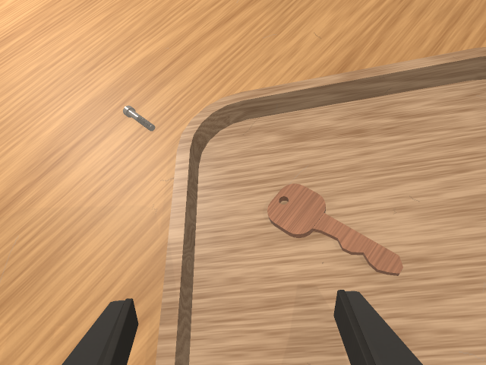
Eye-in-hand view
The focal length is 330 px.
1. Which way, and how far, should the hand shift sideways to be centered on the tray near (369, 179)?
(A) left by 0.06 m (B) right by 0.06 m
(B)
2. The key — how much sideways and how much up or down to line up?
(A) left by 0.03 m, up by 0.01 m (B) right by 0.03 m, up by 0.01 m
(B)
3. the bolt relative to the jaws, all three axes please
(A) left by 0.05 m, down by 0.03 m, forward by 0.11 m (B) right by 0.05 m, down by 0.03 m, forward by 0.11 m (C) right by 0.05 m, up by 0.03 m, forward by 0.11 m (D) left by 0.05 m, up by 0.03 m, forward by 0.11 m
(D)
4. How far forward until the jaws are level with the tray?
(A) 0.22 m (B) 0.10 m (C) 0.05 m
(C)
